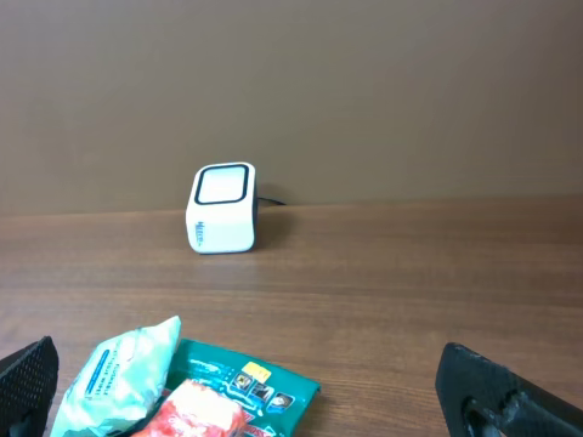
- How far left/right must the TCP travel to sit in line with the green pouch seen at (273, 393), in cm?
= 1.8 right
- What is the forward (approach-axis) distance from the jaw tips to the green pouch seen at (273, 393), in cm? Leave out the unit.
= 13.9
